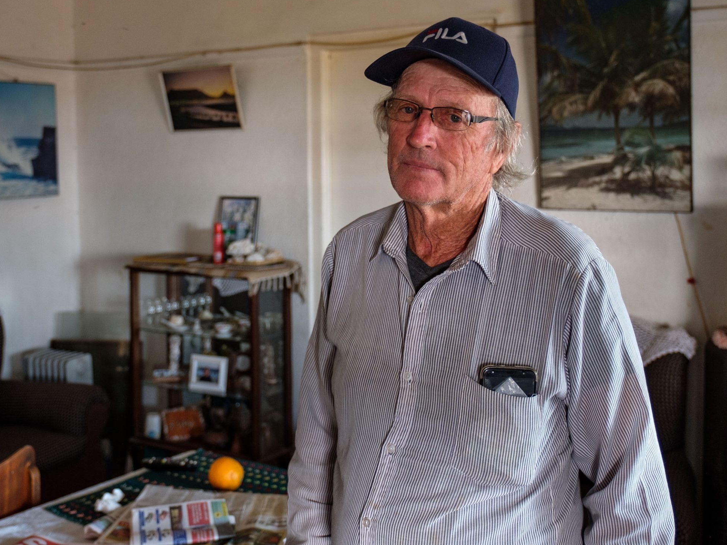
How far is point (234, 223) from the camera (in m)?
3.885
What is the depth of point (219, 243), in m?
3.639
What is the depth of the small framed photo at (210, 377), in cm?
363.7
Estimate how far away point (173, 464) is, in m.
2.303
